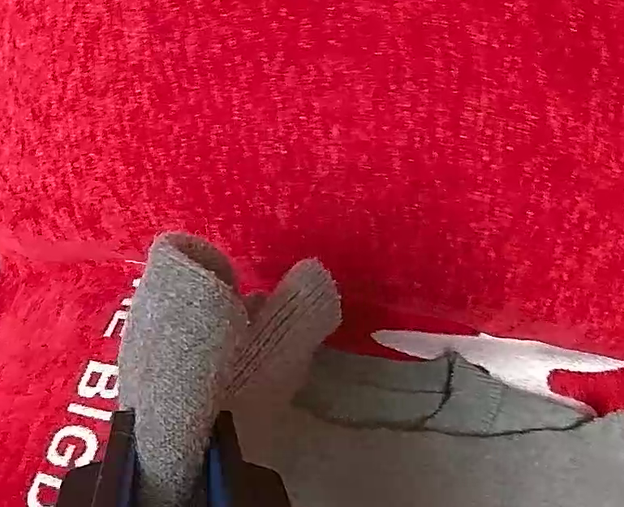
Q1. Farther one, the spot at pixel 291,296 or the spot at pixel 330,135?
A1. The spot at pixel 330,135.

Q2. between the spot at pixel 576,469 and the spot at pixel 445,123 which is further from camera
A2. The spot at pixel 576,469.

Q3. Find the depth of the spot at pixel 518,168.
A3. About 19.2 centimetres.

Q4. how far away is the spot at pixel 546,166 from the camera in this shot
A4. About 18.8 centimetres.

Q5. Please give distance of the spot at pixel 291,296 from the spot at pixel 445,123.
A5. About 9.6 centimetres.

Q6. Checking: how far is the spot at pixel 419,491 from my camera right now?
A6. About 22.8 centimetres.

